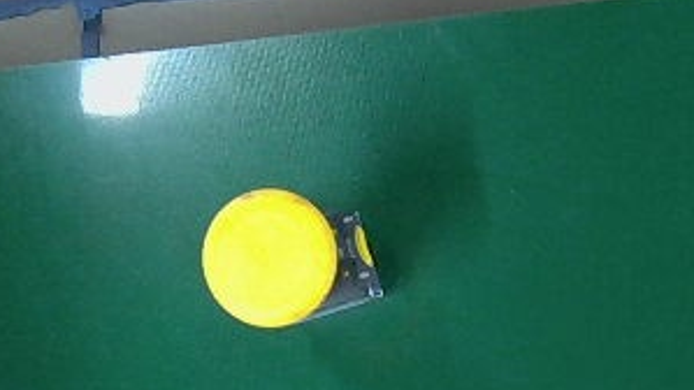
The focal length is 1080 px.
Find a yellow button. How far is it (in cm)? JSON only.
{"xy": [270, 265], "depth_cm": 30.6}
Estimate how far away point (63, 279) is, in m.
0.390
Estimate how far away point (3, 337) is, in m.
0.394
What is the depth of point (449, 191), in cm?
36.7
